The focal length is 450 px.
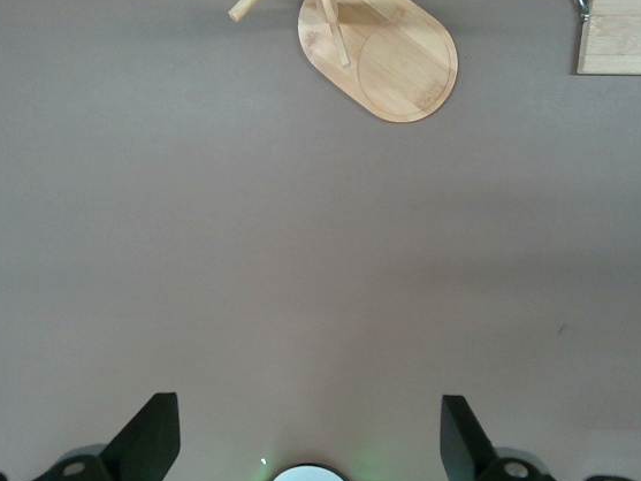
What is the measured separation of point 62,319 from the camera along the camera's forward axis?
697mm

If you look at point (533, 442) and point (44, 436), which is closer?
point (533, 442)

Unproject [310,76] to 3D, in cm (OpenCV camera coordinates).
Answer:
(-1.3, -21.6, 59.5)

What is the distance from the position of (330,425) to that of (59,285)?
47.2cm

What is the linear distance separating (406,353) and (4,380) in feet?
2.122

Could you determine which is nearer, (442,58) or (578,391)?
(442,58)

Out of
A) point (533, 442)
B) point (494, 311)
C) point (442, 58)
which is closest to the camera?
point (442, 58)

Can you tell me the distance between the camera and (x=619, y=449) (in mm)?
684

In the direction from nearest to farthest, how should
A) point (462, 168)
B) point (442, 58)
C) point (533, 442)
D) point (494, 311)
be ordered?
point (442, 58) < point (462, 168) < point (494, 311) < point (533, 442)

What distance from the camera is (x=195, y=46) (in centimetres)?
59.7

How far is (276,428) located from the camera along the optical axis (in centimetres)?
71.7

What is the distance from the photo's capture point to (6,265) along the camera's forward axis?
68.2cm

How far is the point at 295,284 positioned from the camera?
66.0 centimetres

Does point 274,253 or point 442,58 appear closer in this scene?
point 442,58

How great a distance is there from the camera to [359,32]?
0.569 m

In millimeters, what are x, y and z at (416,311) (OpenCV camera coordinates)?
(142, 105, 656)

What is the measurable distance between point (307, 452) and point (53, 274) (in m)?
0.485

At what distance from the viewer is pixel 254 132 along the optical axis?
2.020ft

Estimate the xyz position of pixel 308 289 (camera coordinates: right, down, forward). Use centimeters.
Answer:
(-1.7, 7.3, 66.0)

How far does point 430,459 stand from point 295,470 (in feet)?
0.734

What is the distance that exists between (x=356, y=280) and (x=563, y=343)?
32.9cm

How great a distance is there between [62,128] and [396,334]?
0.559 meters

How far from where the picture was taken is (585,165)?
595mm
